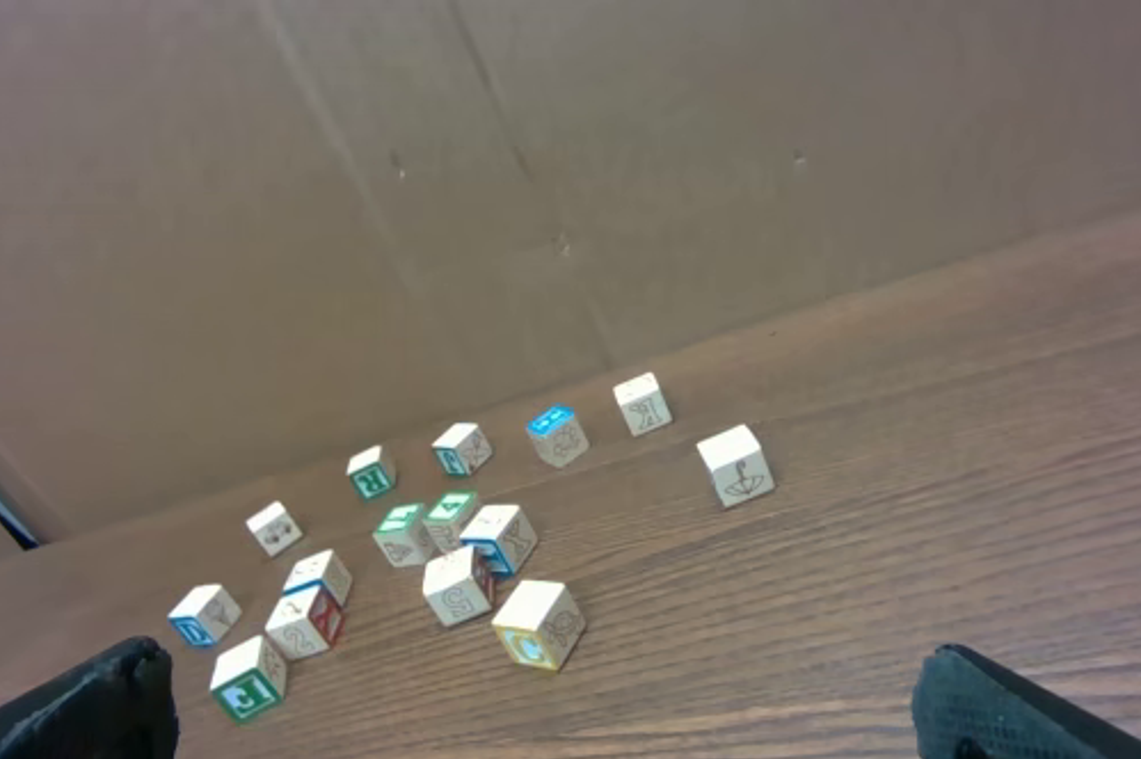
How wide do my fingers need to spread to hold the letter cube @ (536, 620)? 3.9 centimeters.
the depth at the blue-faced cube @ (206, 613)? 52.3 centimeters.
